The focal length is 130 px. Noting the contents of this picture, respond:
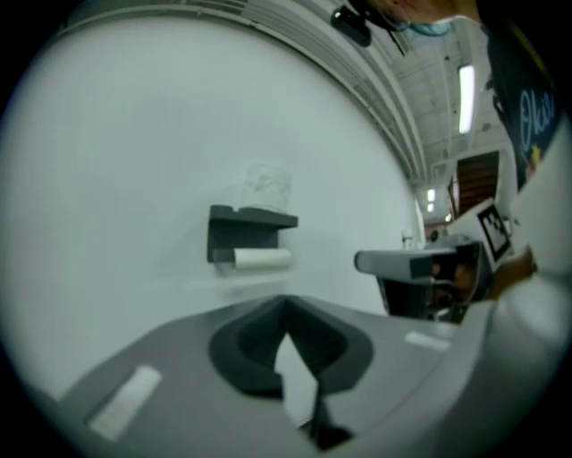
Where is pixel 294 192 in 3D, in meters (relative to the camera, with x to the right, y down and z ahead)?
(0.022, -0.108, 0.395)

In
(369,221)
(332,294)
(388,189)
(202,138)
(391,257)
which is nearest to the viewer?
(391,257)

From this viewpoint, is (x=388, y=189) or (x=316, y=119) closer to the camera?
(x=316, y=119)

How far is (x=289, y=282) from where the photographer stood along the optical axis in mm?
350

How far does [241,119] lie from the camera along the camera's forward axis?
1.070 feet

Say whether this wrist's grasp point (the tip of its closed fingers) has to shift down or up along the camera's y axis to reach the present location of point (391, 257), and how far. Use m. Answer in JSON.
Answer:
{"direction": "up", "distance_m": 0.029}

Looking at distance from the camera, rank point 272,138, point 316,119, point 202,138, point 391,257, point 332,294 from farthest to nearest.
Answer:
point 316,119 > point 332,294 > point 272,138 > point 202,138 > point 391,257

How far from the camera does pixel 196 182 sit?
0.253 meters

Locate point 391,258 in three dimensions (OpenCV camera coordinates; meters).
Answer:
(0.088, 0.026, 0.096)

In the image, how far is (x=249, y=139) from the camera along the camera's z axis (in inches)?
13.16

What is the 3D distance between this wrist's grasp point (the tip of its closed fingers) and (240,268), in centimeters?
11.8

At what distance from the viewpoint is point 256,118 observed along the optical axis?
0.353 meters

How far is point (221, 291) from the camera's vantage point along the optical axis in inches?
10.04

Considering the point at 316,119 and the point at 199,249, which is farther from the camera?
the point at 316,119

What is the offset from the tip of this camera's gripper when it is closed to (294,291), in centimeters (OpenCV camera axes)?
(1.2, 12.1, 24.5)

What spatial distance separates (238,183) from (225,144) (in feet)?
0.379

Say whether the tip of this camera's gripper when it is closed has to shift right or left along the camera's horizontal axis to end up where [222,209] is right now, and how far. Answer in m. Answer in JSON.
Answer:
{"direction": "left", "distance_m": 0.106}

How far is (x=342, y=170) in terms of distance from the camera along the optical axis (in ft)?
1.869

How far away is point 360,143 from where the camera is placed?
0.779m

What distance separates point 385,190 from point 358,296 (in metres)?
0.866

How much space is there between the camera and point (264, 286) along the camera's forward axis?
311 mm

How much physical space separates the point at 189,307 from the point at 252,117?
53.3cm

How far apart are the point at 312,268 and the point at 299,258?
59 millimetres

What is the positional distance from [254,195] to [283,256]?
12.2 centimetres

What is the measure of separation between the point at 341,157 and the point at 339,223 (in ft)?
1.122

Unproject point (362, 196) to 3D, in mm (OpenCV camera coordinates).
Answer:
(396, -171, 646)

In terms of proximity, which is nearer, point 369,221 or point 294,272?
point 294,272
